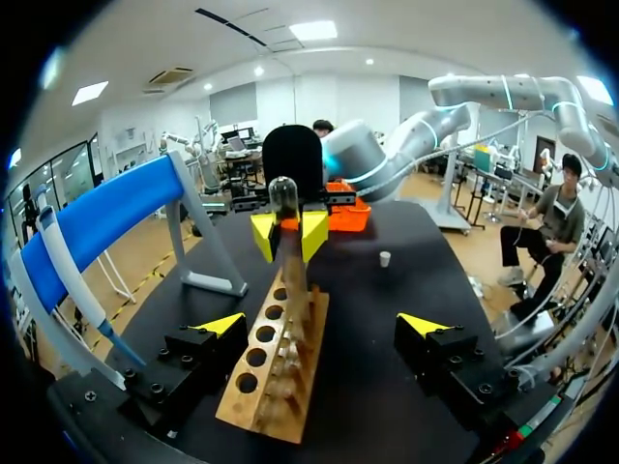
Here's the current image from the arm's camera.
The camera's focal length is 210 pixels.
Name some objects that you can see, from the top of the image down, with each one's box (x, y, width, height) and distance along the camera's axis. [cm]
orange plastic bin: [327, 181, 44, 51], 51.4 cm
small white cup: [379, 251, 12, 17], 40.4 cm
wooden test tube rack: [216, 271, 113, 173], 19.7 cm

